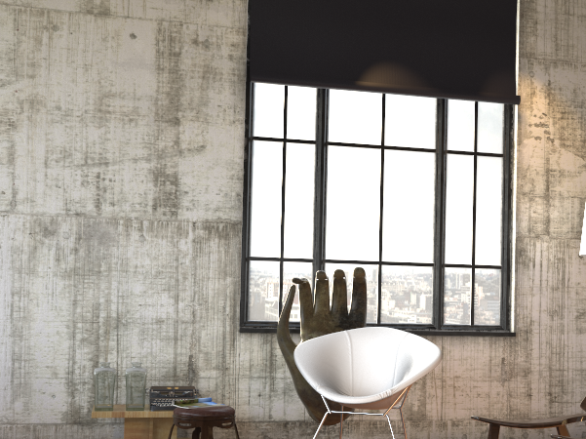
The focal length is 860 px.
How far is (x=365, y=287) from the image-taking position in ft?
22.9

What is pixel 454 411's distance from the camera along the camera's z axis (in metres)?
7.56

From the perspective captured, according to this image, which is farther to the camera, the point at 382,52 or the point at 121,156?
the point at 382,52

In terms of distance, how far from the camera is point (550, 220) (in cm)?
790

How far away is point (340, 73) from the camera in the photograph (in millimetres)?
7604

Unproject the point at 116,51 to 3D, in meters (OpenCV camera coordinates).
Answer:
(-1.44, -1.37, 7.29)

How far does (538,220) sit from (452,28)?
6.27 feet

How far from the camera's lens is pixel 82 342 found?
23.0ft

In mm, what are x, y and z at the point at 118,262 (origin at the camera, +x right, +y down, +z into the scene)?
(-1419, 358, 7136)

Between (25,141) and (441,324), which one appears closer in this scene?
(25,141)

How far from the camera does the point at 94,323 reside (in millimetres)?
7056

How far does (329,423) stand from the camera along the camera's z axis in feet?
22.8

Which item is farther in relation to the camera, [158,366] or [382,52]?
[382,52]

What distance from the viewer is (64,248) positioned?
7.07m

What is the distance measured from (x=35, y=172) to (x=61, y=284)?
918 millimetres

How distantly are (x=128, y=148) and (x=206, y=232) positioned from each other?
3.05 ft

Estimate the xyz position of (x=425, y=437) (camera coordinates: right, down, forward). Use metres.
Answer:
(1.17, 1.93, 7.48)

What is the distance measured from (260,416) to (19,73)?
3392mm

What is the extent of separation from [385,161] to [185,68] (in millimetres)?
1905

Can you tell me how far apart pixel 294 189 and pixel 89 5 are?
225 centimetres

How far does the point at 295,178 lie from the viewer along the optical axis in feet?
24.9
